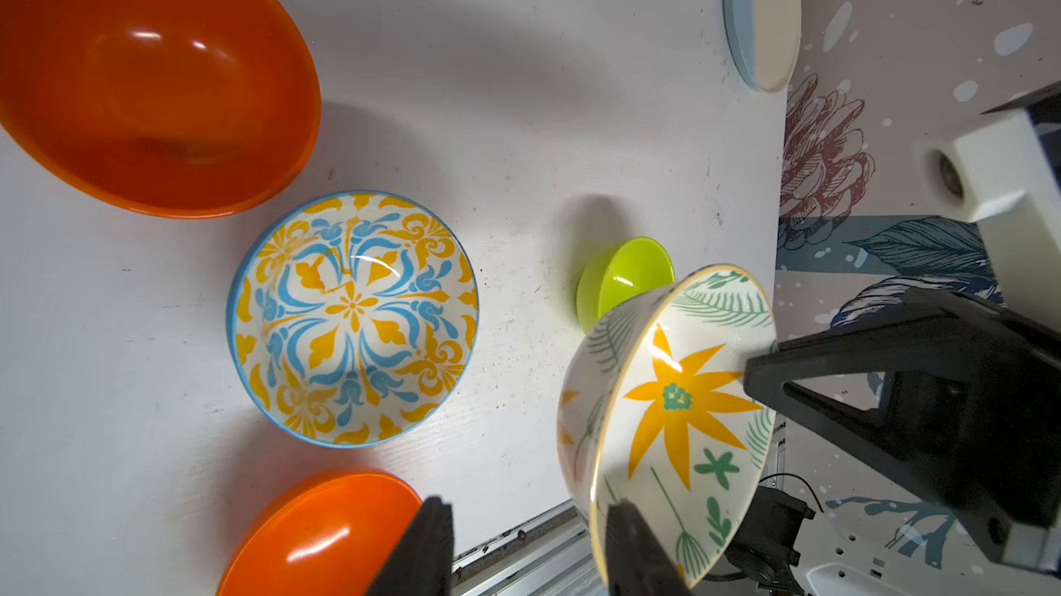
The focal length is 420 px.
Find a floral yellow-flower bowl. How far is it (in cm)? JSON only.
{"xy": [352, 303], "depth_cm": 24.6}
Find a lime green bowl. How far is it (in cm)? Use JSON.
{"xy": [630, 270], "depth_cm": 39.6}
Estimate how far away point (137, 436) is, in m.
0.219
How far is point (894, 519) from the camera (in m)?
0.651
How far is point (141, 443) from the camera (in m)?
0.220
